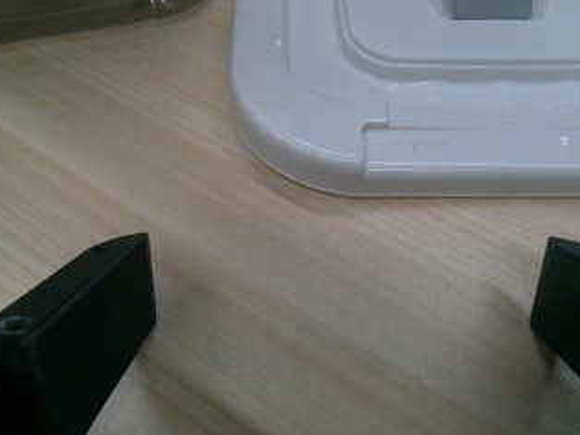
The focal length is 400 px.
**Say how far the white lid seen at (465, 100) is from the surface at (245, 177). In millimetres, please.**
About 69 mm.

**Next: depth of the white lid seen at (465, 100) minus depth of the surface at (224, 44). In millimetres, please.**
About -26 mm.

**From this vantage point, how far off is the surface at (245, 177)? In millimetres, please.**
About 118 mm.

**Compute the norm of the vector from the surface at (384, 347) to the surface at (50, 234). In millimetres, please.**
About 94 mm.

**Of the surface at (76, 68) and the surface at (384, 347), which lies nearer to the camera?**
The surface at (384, 347).

